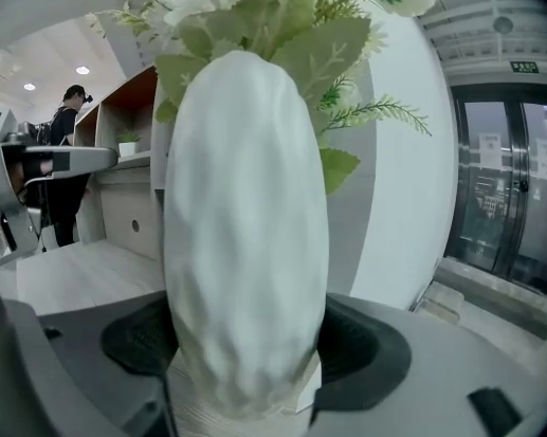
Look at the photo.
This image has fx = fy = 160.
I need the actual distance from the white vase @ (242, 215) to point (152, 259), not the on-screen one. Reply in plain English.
The distance is about 60.7 centimeters.

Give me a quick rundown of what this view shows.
A white vase holding leafy greenery and pale flowers sits upright between the two dark-padded jaws of a gripper. Behind it is a bright indoor space with white walls, wooden shelving and a person in dark clothes on the left. Dark-framed glass doors with an exit-style sign above them are on the right.

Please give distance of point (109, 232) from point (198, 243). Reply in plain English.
They're about 87.3 centimeters apart.

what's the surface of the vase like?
It's covered in soft bumps and dimples, giving it a rippled look.

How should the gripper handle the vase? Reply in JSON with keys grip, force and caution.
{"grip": "close both jaws evenly on the sides of the body", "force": "gentle but firm enough not to slip", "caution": "keep it upright and avoid crushing the flowers and leaves on top"}

